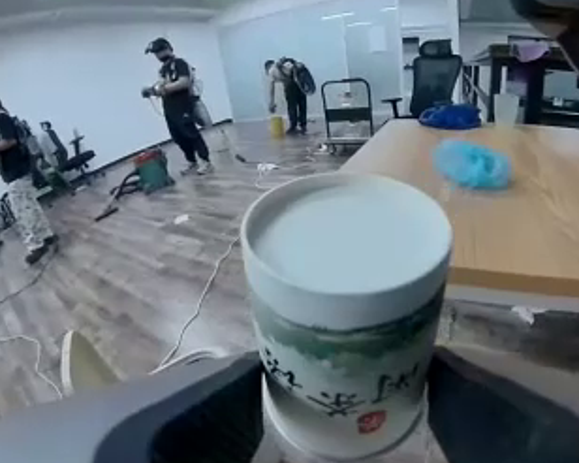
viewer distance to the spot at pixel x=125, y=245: 215.8 centimetres
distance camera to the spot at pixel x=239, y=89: 618.4 centimetres
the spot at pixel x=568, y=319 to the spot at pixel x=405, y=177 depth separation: 35.6 centimetres
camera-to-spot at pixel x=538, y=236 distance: 26.5 centimetres
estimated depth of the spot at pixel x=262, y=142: 429.5 centimetres
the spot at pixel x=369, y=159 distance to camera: 58.9 centimetres
